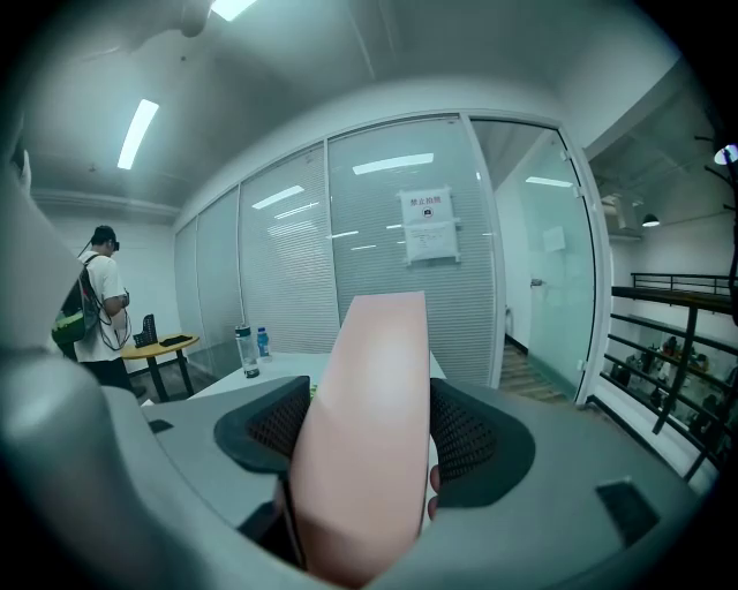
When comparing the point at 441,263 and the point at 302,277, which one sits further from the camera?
the point at 302,277

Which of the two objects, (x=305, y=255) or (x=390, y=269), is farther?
(x=305, y=255)

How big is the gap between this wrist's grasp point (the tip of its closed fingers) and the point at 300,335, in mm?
1441

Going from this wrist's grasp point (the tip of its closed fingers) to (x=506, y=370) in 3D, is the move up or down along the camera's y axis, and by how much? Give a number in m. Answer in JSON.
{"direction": "down", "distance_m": 0.854}

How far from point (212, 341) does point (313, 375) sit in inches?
86.18

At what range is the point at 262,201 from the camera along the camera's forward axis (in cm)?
142.6

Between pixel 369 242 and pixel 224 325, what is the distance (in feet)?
6.457

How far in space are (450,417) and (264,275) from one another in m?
1.726

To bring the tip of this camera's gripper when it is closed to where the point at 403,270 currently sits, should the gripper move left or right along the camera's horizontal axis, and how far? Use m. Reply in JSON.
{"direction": "right", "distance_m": 0.249}

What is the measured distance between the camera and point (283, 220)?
136.6 centimetres

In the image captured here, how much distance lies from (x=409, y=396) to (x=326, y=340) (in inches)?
52.75

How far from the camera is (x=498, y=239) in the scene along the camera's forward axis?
934 millimetres

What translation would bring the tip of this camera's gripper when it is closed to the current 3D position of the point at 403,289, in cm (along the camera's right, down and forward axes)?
(25.1, -8.1, 104.6)

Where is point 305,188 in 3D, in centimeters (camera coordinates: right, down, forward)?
(-51.6, -88.7, 128.3)

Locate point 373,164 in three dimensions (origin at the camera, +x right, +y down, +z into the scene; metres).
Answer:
(0.047, -0.963, 1.113)

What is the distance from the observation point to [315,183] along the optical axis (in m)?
1.253

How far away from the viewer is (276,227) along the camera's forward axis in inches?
54.79

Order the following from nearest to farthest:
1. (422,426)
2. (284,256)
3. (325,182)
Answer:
(422,426), (325,182), (284,256)

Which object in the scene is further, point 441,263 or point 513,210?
point 513,210

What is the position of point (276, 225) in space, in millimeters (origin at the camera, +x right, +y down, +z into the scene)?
(-807, -614, 1391)

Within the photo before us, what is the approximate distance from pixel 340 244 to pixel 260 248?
2.787 feet

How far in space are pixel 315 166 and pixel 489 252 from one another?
1.496 m

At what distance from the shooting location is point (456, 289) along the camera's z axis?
3.479 feet

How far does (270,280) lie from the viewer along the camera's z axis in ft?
4.758

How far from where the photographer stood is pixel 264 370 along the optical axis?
2.566 ft

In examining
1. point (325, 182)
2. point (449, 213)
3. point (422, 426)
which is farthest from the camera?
point (325, 182)

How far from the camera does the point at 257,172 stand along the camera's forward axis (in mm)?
1411
